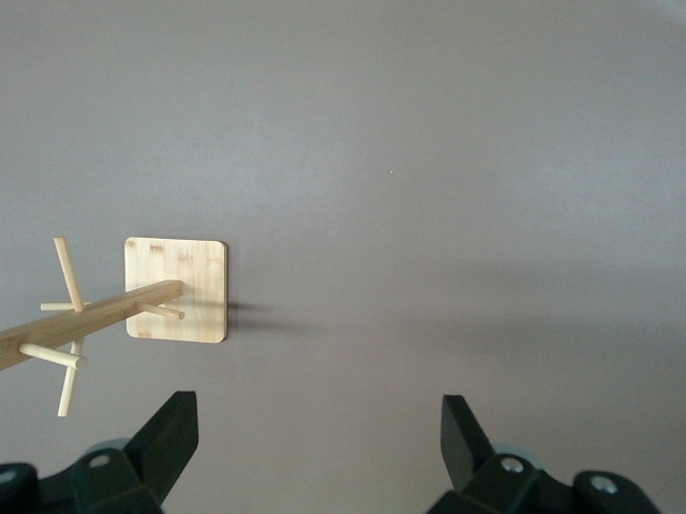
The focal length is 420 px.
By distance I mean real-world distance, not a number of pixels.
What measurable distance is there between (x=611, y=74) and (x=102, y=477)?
0.713 m

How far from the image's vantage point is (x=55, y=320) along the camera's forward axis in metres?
0.398

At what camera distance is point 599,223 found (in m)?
0.594

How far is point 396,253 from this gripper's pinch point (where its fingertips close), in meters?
0.468

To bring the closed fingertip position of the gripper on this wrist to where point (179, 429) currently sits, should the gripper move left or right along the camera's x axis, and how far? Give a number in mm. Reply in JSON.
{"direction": "left", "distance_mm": 44}

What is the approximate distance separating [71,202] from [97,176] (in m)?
0.061

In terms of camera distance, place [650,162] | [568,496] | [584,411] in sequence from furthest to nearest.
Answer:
[584,411]
[650,162]
[568,496]

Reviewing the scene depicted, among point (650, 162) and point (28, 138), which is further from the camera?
point (28, 138)

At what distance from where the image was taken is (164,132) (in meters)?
0.627

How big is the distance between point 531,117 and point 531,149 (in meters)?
0.045

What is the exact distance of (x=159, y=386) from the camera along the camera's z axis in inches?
26.23

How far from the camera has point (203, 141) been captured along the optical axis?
0.624 metres

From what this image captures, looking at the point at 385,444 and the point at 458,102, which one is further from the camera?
the point at 385,444

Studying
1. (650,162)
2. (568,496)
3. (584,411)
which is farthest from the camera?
(584,411)

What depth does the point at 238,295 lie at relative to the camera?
642 millimetres

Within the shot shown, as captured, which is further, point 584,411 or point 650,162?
point 584,411

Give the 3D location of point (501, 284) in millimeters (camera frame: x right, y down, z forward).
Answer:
(228, 33, 611)

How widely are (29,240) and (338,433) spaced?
580mm

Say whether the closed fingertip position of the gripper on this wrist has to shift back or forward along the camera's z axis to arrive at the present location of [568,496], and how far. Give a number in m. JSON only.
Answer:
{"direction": "back", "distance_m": 0.063}

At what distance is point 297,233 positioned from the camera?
2.055ft

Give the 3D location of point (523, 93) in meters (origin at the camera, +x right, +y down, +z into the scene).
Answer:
(0.251, -0.238, 0.585)

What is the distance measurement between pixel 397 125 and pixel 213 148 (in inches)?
10.84

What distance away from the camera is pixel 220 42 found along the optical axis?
609 millimetres

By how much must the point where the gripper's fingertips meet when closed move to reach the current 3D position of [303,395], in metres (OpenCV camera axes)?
(-0.056, 0.148, 0.485)

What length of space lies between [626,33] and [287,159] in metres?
0.502

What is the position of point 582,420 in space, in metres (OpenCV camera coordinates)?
(0.356, 0.239, 0.620)

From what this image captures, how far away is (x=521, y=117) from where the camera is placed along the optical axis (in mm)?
588
